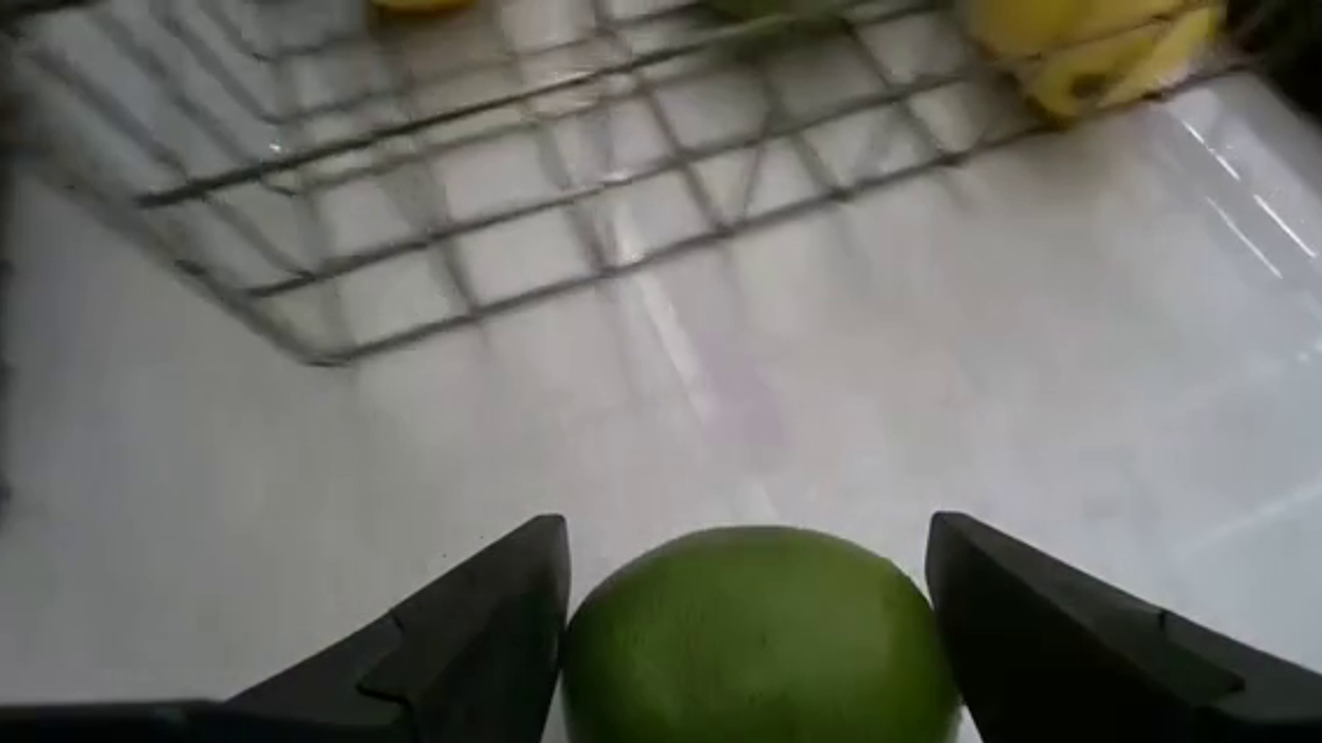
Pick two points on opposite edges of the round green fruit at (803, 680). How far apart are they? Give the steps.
Actual span ≈ 4.9 cm
Opposite edges: (563, 680), (951, 680)
Apparent span = 951 − 563 = 388 px
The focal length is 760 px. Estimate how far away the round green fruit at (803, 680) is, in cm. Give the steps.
Depth = focal length × actual span ÷ apparent span = 760 × 4.9 ÷ 388 = 9.6 cm
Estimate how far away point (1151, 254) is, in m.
0.17
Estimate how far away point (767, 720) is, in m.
0.09
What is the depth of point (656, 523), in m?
0.14
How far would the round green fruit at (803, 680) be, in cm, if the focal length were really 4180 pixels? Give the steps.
Depth = focal length × actual span ÷ apparent span = 4180 × 4.9 ÷ 388 = 52.8 cm
